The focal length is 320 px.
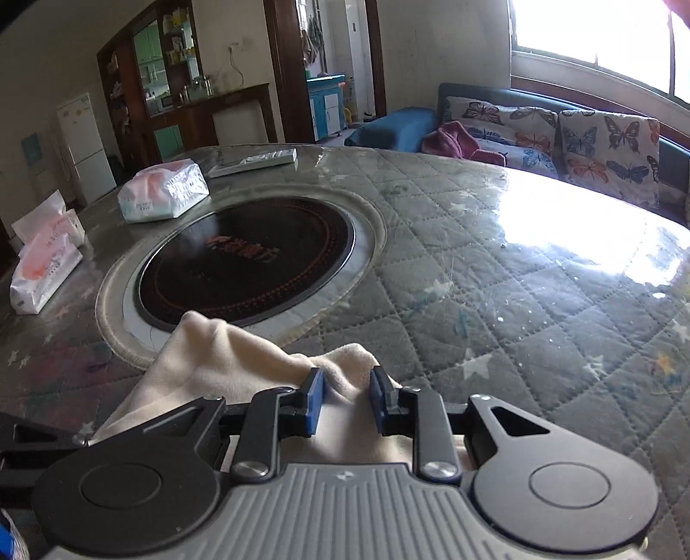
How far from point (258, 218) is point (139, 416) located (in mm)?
272

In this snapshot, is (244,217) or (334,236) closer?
(334,236)

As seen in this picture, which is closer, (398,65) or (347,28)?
(398,65)

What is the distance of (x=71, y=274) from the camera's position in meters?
0.323

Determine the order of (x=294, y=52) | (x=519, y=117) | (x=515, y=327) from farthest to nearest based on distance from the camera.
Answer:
(x=294, y=52) > (x=519, y=117) > (x=515, y=327)

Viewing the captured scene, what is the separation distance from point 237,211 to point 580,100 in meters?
2.187

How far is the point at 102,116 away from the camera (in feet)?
9.678

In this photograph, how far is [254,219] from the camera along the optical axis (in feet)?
1.167

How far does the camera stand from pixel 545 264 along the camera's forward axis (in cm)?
24.1

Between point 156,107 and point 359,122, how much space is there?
116.42 inches

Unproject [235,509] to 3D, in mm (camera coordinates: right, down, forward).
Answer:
(-19, 36, 43)

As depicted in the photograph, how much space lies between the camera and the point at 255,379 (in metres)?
0.158

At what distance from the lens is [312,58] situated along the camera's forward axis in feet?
9.678

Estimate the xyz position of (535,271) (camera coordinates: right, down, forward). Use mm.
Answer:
(159, -22, 236)

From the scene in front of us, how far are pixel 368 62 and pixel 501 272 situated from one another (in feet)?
15.074

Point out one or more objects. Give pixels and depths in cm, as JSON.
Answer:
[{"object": "cream garment", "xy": [224, 353], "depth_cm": 16.6}, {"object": "round black hob", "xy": [246, 267], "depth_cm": 28.3}, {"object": "remote", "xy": [255, 162], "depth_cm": 49.2}, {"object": "table", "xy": [518, 280], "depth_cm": 22.9}]

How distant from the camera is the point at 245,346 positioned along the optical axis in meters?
0.168

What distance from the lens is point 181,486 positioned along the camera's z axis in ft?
0.148
